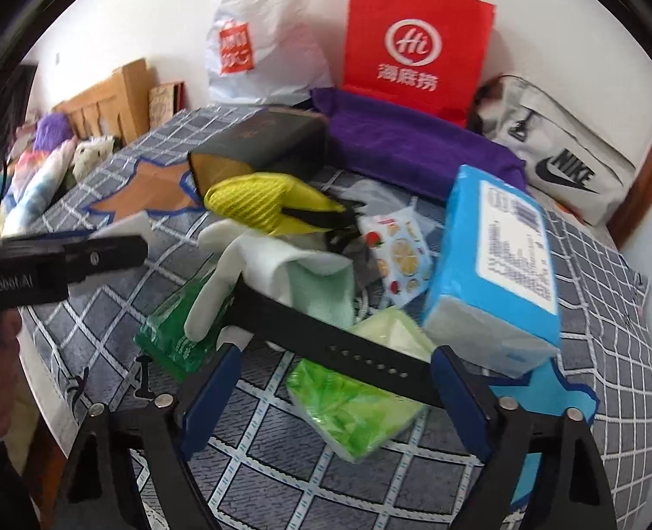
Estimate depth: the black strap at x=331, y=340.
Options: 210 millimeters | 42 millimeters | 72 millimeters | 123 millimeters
123 millimeters
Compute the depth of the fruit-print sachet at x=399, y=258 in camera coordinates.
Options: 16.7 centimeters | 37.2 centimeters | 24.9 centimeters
16.7 centimeters
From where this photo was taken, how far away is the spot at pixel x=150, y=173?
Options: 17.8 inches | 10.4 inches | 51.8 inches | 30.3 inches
10.4 inches
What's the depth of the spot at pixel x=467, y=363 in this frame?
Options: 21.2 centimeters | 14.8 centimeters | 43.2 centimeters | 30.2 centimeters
14.8 centimeters
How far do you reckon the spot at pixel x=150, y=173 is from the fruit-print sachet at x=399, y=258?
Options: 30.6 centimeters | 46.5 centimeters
30.6 centimeters
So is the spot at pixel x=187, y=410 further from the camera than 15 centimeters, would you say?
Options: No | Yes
No
